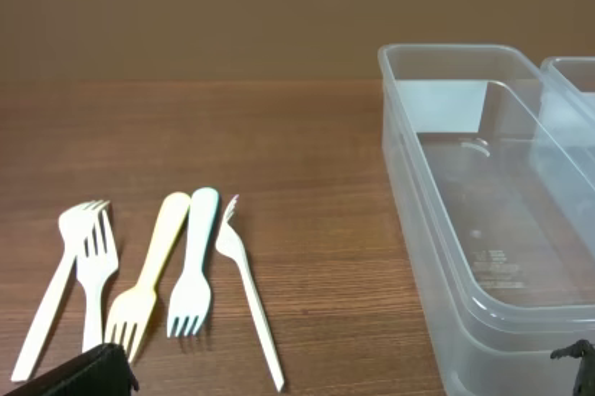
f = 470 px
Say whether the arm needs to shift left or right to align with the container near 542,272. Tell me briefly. Right, that's it.
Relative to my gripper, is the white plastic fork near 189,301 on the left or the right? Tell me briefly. Left, that's it.
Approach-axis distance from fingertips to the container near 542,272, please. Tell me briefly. The container near 542,272 is 21.2 cm ahead.
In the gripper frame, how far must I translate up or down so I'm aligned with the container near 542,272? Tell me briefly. It's 12.4 cm down in the gripper's frame.
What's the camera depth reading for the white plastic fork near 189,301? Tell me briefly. Somewhere near 29.9 cm.
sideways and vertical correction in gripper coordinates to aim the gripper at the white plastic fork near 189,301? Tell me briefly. The gripper should go 10.6 cm left and 11.7 cm down.
